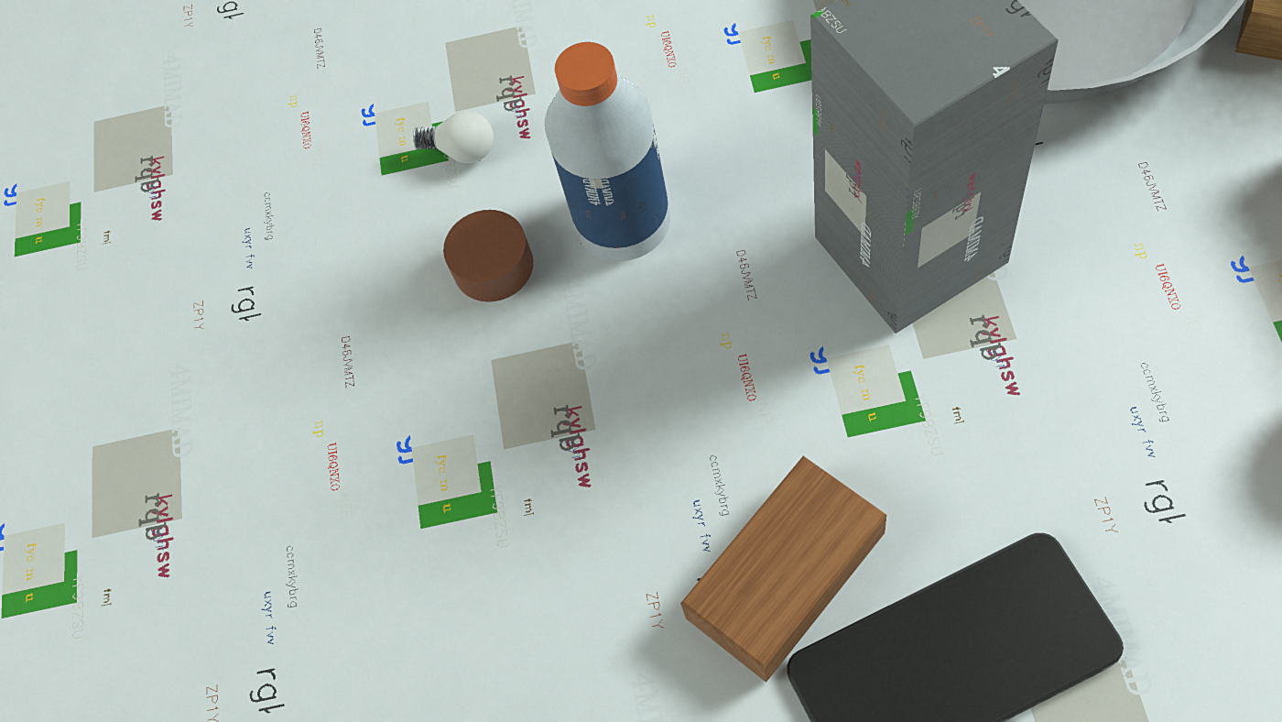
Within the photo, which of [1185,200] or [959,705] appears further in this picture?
[1185,200]

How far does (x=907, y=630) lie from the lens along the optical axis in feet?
2.248

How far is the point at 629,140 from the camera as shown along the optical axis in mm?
718

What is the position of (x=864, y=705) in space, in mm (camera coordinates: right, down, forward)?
(108, 166, 672)

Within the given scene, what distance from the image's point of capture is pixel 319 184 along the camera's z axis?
2.820ft

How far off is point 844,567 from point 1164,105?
347mm

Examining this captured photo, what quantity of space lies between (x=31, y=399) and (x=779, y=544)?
45.0 centimetres

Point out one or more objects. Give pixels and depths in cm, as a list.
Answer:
- box [923,142]: 61.0 cm
- phone [964,645]: 67.9 cm

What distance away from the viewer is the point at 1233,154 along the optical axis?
790 millimetres

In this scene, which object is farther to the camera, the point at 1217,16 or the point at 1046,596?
the point at 1217,16

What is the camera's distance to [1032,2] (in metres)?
0.850

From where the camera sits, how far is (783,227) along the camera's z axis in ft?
2.642

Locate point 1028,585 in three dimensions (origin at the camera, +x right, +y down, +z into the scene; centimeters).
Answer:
(19.2, 11.1, 68.8)

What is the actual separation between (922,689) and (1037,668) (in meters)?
0.056

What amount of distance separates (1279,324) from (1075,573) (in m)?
0.184

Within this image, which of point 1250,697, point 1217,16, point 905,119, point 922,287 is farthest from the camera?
point 1217,16

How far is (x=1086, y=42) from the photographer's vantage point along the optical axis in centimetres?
83.2

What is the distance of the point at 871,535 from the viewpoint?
0.690m
